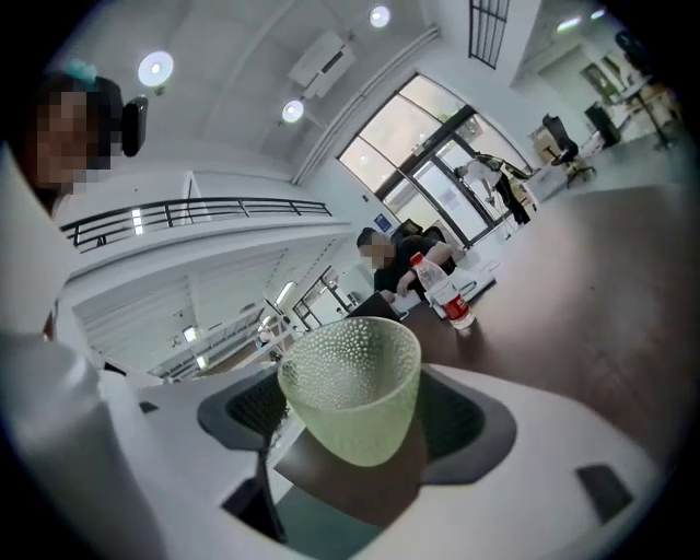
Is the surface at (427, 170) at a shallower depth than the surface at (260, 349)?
No.
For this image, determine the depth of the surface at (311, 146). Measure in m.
About 3.70m.
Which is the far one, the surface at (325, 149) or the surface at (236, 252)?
The surface at (325, 149).
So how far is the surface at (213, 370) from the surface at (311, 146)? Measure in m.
About 7.37m.
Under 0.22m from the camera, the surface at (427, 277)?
No.
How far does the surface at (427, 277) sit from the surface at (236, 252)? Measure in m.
About 2.25m.
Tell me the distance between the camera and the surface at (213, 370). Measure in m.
About 4.03m.
